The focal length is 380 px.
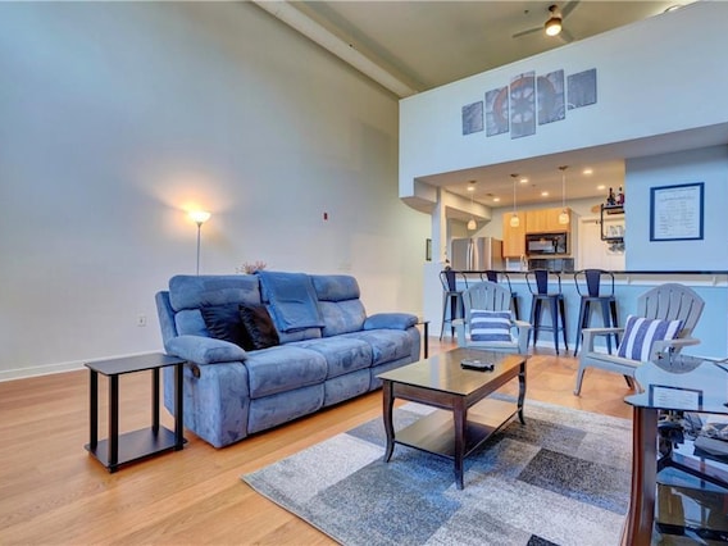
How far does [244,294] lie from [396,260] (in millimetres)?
5256

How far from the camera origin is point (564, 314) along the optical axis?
16.3 feet

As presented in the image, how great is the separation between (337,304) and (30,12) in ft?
12.8

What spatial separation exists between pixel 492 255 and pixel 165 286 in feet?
20.0

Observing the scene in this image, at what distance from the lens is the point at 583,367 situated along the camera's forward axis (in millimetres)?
3113

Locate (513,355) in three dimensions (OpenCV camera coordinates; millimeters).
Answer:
(1029, 570, 2669)

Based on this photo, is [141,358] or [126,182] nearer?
[141,358]

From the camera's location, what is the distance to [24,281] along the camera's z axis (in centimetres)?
349

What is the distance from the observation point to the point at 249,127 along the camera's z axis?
5274mm

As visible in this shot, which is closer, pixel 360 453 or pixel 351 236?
pixel 360 453

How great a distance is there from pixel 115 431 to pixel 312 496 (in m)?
1.10

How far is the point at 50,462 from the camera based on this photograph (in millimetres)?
2011

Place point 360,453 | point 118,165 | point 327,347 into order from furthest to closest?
point 118,165
point 327,347
point 360,453

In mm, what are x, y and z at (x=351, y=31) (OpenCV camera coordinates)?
(-189, -3684, 5853)

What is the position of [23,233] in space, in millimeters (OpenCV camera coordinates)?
(-3134, -360, 3481)

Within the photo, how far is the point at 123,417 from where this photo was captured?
8.70ft

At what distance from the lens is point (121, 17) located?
4.05m

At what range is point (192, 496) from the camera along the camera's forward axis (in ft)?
5.66

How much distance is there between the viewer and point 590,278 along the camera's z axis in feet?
14.6

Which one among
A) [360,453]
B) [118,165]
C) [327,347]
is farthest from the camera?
[118,165]

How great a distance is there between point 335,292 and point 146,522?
2.50 m

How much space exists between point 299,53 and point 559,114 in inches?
154

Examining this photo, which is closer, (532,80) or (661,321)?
(661,321)
